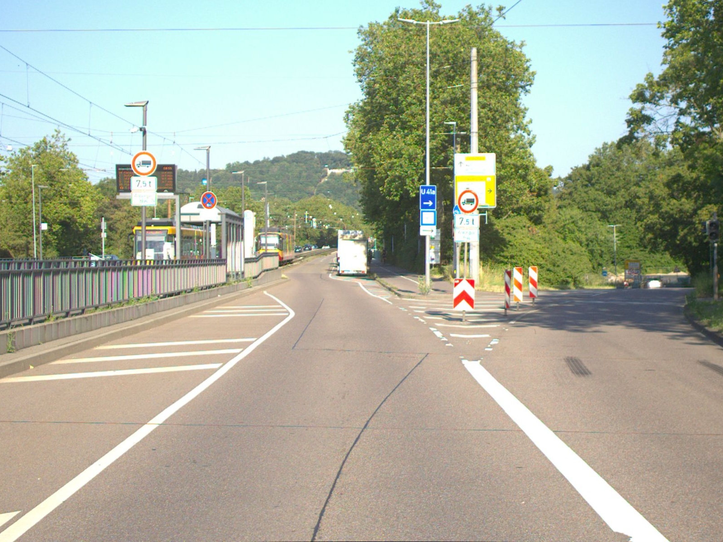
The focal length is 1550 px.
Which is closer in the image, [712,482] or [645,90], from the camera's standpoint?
[712,482]

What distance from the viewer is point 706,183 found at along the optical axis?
69.9 m

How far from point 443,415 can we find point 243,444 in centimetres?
312

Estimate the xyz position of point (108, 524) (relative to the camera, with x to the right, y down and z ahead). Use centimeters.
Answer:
(-145, 144, 889)

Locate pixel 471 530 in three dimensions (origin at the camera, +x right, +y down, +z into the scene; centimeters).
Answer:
(63, 147, 884)

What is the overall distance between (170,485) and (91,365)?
36.7ft

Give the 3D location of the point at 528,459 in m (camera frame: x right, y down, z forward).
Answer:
(1.29, 1.45, 11.98)

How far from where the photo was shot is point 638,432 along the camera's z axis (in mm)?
14118

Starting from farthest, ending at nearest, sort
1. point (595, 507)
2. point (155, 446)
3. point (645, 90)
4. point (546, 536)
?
1. point (645, 90)
2. point (155, 446)
3. point (595, 507)
4. point (546, 536)

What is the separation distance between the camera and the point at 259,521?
9015 mm

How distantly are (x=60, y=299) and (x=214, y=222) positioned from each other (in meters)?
27.0

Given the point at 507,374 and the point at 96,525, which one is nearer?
the point at 96,525

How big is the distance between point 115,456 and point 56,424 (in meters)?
2.54

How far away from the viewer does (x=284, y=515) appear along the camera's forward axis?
9.37 meters

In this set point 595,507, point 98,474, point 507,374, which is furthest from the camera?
point 507,374

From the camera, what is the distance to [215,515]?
30.3ft

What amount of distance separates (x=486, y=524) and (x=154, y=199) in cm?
2816

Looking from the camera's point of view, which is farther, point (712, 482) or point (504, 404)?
point (504, 404)

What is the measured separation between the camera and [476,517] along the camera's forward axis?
923cm

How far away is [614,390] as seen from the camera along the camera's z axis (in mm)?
18929

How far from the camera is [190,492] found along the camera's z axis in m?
10.1

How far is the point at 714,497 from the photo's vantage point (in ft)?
33.7

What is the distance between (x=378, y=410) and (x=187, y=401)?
218 cm
